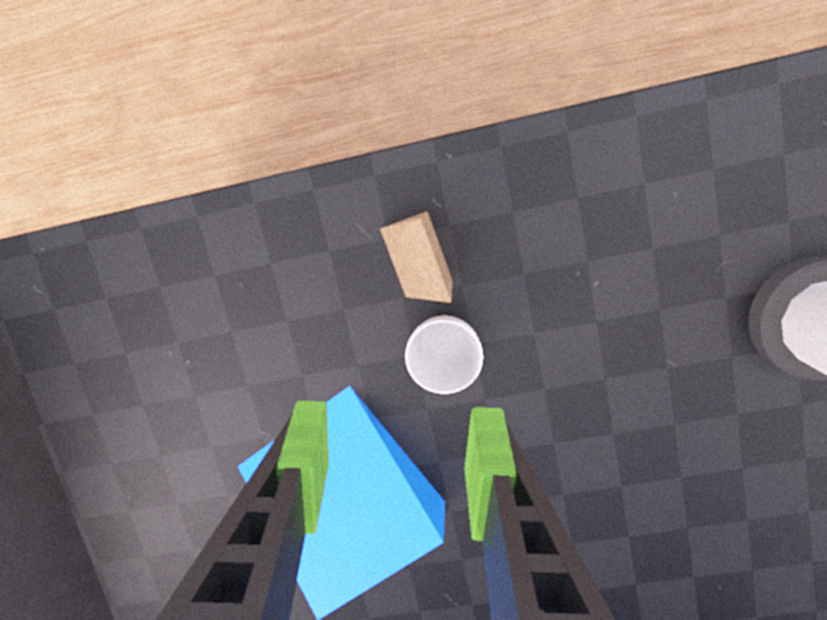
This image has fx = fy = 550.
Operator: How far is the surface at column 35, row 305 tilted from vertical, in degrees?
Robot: 90 degrees
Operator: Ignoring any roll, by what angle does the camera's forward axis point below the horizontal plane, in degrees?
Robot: 76 degrees
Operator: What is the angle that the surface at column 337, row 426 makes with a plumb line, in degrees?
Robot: 67 degrees
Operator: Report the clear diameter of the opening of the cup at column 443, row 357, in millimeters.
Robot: 53 mm
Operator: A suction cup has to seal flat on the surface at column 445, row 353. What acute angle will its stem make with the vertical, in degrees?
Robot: 0 degrees
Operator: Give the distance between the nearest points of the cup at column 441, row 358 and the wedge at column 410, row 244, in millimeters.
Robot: 17 mm
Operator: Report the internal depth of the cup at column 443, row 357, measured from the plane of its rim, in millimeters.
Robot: 35 mm
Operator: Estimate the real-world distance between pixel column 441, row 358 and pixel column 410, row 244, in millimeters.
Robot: 106 mm
